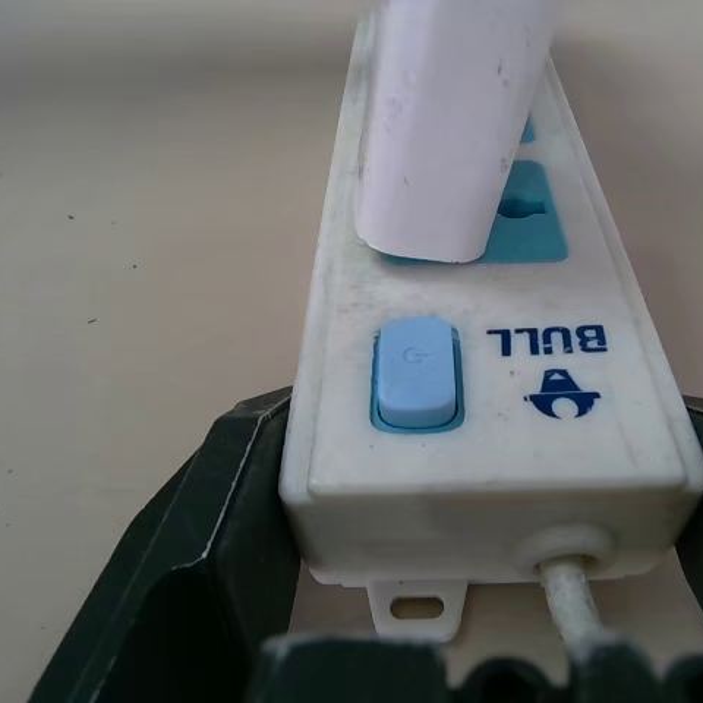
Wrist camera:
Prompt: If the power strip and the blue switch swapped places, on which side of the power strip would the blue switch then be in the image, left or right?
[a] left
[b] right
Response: [b]

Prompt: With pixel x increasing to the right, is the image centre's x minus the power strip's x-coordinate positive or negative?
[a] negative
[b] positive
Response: [a]

